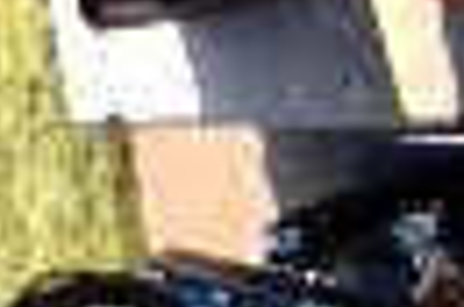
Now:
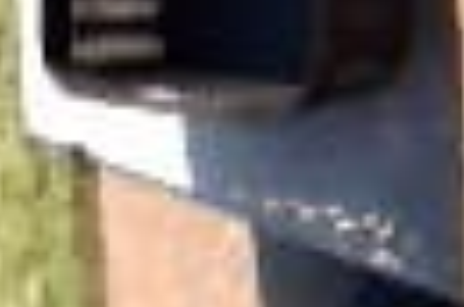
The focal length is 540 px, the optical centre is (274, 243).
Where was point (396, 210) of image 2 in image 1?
[339, 69]
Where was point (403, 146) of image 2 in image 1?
[333, 22]
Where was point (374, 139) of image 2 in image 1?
[314, 22]
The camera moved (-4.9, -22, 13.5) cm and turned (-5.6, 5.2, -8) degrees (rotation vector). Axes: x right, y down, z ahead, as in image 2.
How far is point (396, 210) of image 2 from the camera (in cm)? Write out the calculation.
In image 1: (339, 69)
Lens distortion: too large to triangulate
Estimated depth: about 44.7 cm
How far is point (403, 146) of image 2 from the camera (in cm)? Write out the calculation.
In image 1: (333, 22)
Lens distortion: too large to triangulate
Estimated depth: about 42.3 cm
